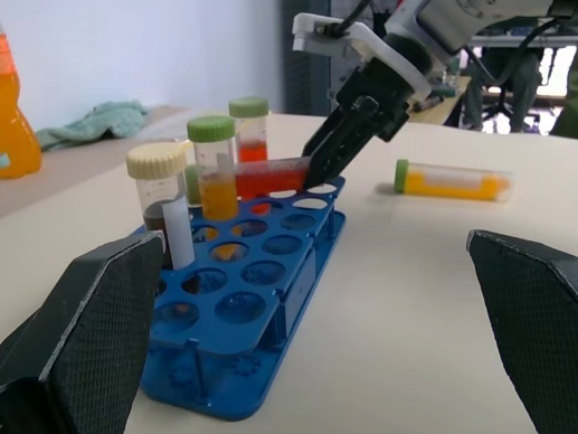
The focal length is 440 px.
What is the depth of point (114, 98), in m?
0.81
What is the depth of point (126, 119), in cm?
74.6
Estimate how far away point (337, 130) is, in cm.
35.2
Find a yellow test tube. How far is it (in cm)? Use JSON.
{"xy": [415, 178], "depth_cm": 46.3}
